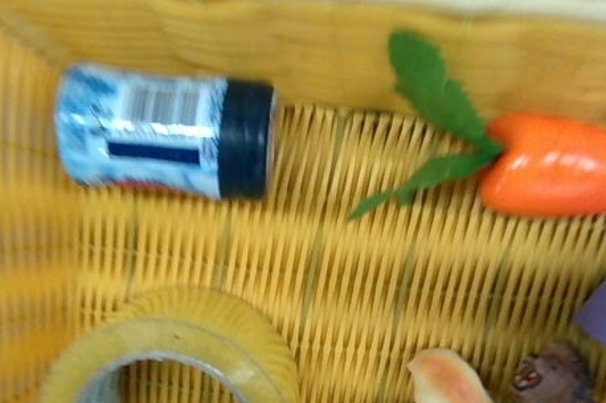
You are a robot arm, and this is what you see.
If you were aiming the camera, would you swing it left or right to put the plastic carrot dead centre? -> right
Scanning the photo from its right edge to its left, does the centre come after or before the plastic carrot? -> after
